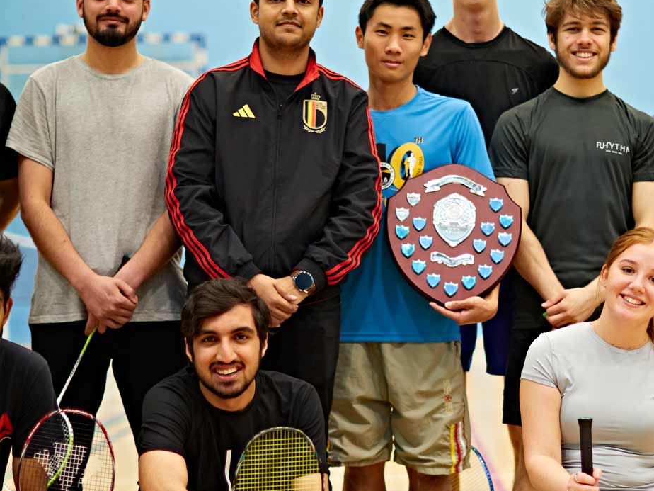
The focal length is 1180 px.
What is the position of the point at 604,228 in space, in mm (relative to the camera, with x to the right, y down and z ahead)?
(1001, -62, 4208)

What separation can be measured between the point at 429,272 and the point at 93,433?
1.32 meters

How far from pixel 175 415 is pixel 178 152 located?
3.24 feet

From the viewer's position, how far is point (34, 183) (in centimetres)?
414

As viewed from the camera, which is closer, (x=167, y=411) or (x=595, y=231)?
(x=167, y=411)

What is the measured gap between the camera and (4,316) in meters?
3.64

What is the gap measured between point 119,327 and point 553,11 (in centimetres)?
195

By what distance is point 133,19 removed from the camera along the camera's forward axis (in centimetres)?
424

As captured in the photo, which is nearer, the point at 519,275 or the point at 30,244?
the point at 519,275

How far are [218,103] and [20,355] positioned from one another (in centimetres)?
106

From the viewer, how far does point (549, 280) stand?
4119 mm

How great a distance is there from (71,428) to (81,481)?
340 millimetres

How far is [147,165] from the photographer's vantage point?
416 cm

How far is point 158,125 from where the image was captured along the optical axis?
419 centimetres

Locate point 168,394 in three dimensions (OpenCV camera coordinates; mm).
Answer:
(-452, 429, 3411)

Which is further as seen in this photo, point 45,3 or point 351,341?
point 45,3

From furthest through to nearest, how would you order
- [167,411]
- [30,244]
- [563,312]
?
[30,244] → [563,312] → [167,411]

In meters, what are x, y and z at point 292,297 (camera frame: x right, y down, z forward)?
(-0.11, 0.17, 3.80)

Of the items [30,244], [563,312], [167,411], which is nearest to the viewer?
[167,411]

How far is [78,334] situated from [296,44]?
4.07 ft

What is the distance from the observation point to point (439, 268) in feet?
13.6

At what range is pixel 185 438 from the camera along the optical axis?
340 cm

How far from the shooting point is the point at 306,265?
3.85 m
